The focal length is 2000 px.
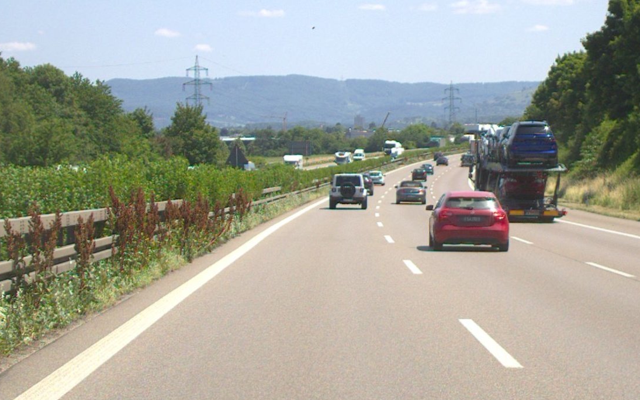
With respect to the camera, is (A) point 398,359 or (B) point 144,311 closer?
(A) point 398,359

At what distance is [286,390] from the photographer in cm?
1512

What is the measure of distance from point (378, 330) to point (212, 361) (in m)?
4.18

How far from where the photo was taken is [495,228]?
4503 cm

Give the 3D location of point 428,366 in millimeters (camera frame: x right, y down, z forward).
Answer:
(931, 1424, 17220)

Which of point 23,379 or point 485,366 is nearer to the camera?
point 23,379

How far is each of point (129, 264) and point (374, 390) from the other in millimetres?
15216

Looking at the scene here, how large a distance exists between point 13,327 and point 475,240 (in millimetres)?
28833

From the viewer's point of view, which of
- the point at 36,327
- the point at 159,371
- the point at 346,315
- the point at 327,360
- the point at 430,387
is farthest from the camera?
the point at 346,315

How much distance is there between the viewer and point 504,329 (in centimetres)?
2165

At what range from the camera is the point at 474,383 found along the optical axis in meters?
15.9

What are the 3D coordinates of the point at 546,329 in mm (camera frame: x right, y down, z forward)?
(2458, 1402, 21762)

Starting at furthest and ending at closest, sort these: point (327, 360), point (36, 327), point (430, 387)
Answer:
1. point (36, 327)
2. point (327, 360)
3. point (430, 387)

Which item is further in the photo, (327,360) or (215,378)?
(327,360)

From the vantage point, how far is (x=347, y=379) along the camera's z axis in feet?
52.8

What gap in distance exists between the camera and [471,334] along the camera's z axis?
2098cm

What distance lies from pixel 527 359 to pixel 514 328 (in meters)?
3.91

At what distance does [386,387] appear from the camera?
1555 cm

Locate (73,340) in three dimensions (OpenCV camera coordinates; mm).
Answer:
(-2448, 1385, 19879)

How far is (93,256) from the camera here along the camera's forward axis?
2629cm

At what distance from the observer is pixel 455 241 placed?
45539 mm

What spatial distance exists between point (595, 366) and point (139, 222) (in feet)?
40.2

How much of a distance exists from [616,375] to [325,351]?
311 centimetres
